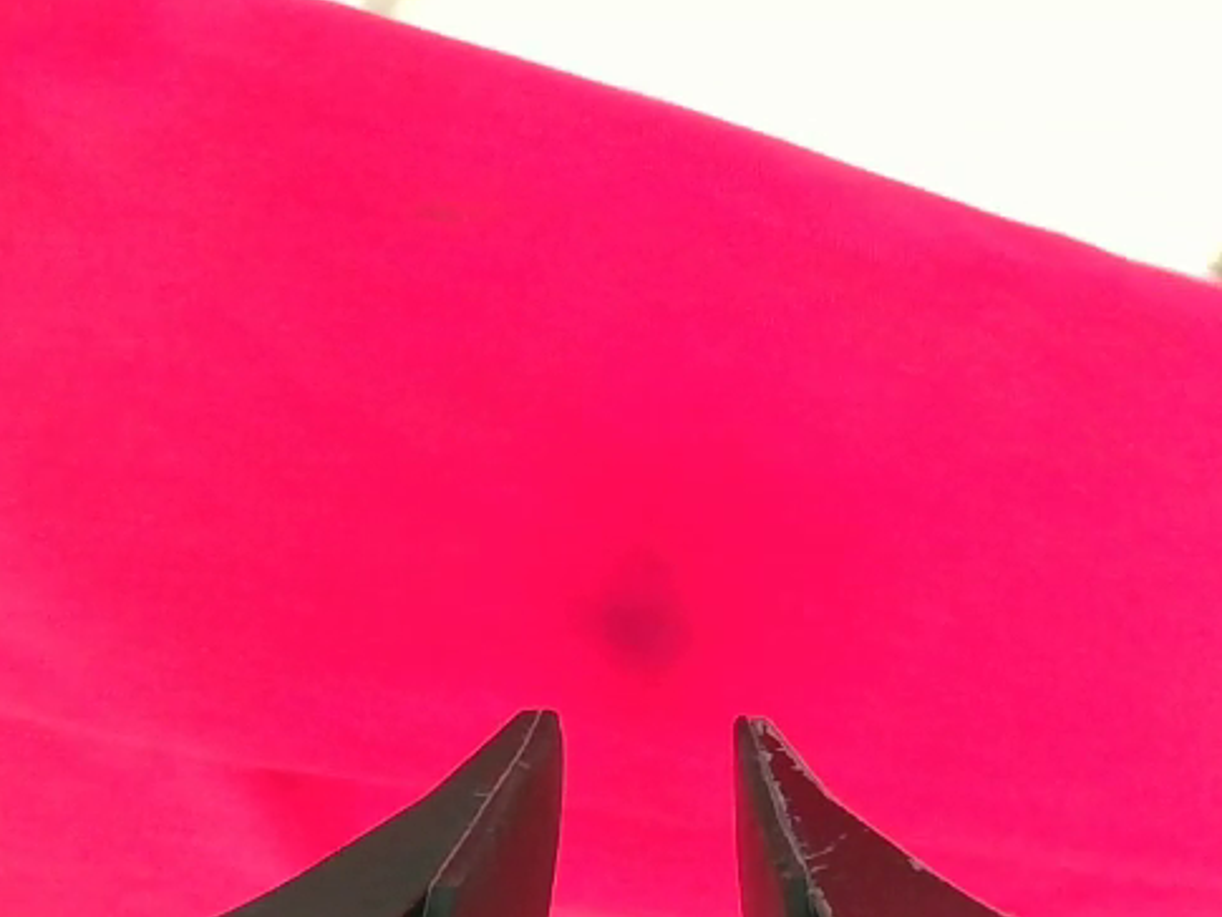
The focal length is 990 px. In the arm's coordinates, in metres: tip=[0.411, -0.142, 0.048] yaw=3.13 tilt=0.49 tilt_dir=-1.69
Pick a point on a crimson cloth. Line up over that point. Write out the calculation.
Crimson cloth: at (366, 386)
Going straight down, the gripper lands at: (641, 655)
Gap right in the image ~ -0.043 m
Gap up in the image ~ 0.048 m
Image right, in the arm's axes = (cos(yaw), sin(yaw)) = (cos(3.13), sin(3.13)) = (-1.000, 0.012)
Image up, in the arm's axes = (-sin(yaw), cos(yaw)) = (-0.012, -1.000)
Move = gap right * image right + gap up * image up = -0.043 * (-1.000, 0.012) + 0.048 * (-0.012, -1.000) = (0.042, -0.049) m
New position = tip + move = (0.411, -0.142) + (0.042, -0.049) = (0.453, -0.191) m
Length of the move = sqrt(0.042**2 + (-0.049)**2) = 0.065 m
Lined up already (within 0.02 m)? 0.065 >= 0.02, so no
